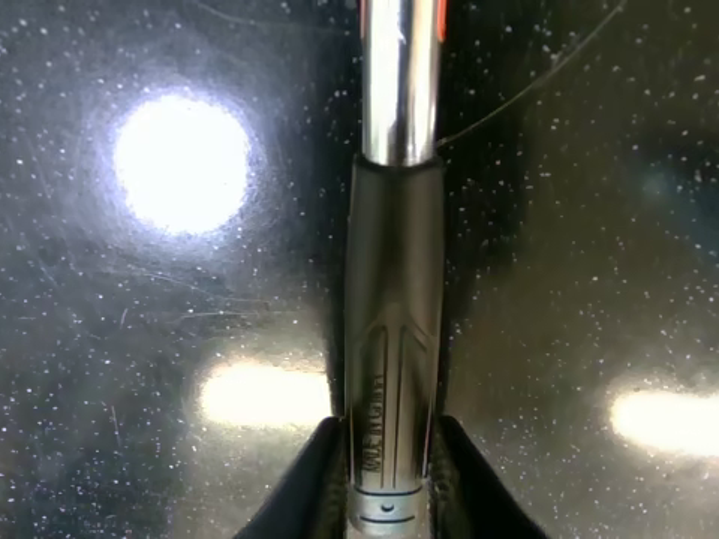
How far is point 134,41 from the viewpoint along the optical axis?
7.2 cm

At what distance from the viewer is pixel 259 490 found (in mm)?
116

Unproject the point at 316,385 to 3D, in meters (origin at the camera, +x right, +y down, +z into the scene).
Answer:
(-0.008, 0.024, 0.100)

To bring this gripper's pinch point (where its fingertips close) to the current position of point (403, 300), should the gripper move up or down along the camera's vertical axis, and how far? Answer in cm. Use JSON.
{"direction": "up", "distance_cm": 2.6}

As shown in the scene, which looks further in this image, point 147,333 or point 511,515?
point 147,333

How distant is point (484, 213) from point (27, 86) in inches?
2.85

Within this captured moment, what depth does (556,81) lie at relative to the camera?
0.071 metres

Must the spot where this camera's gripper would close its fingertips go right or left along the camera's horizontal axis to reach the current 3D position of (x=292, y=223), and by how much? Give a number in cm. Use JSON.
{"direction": "left", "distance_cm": 1.7}

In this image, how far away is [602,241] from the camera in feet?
0.270

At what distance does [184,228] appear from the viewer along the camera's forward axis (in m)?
0.085

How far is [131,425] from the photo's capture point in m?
0.108

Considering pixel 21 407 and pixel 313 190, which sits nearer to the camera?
pixel 313 190

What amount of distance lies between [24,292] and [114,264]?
1.9 centimetres

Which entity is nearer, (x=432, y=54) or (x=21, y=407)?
(x=432, y=54)

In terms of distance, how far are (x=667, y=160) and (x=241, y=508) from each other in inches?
4.59

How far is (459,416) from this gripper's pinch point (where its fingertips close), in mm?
16

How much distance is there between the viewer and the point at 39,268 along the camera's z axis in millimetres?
90

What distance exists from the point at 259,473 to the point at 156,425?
0.083ft

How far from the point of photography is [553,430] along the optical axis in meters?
0.103

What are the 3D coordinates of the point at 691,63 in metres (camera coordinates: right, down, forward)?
(0.048, -0.030, 0.068)

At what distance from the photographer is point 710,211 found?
79 mm

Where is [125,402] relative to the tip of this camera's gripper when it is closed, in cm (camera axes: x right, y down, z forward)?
(-5.5, -0.4, 0.6)

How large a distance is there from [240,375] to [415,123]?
0.061m

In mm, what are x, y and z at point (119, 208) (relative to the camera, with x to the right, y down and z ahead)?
(-40, -10, 84)
